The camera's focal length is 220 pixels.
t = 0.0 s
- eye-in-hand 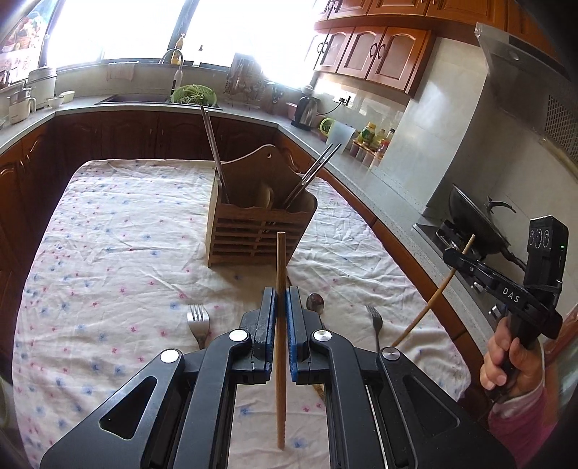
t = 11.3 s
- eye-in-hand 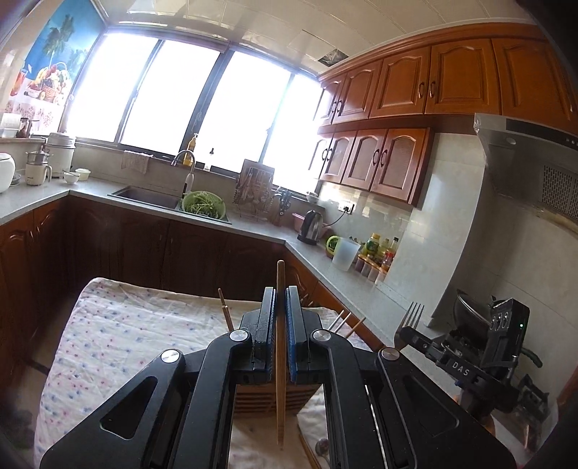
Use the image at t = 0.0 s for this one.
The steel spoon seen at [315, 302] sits 333 mm from the camera.
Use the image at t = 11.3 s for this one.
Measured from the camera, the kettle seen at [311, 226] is 1523 mm away.
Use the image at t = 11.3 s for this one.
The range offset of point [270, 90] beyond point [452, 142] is 1017 mm.
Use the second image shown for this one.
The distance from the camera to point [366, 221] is 1553 mm.
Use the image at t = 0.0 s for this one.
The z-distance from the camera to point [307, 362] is 66 mm.
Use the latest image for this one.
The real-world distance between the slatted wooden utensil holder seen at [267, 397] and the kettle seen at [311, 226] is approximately 1311 mm.
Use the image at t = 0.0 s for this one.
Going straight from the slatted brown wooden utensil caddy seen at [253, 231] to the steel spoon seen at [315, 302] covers 145 mm.
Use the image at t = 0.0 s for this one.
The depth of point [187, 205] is 434 mm.
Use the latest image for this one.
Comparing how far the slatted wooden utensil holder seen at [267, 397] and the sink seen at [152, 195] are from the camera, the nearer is the slatted wooden utensil holder.
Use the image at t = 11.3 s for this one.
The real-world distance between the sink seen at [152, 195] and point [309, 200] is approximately 1386 mm.
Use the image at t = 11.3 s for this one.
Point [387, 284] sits 1019 mm from the camera.
